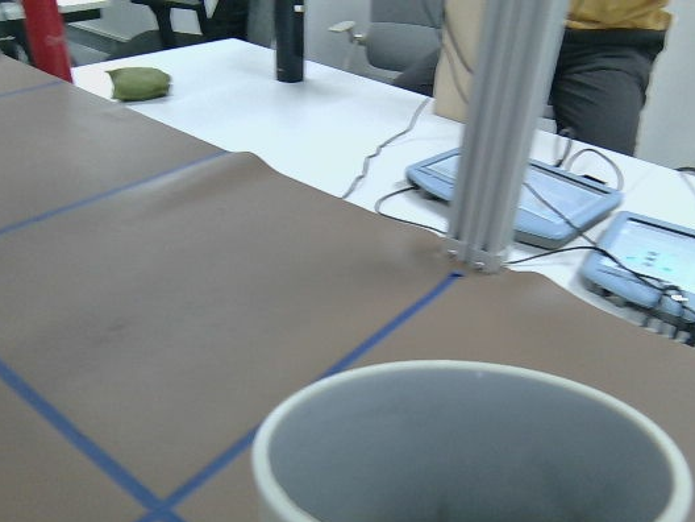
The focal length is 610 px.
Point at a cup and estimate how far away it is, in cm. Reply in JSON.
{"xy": [533, 497], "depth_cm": 16.7}
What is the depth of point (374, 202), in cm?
96.2
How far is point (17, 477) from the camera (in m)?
0.392
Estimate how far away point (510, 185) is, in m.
0.559
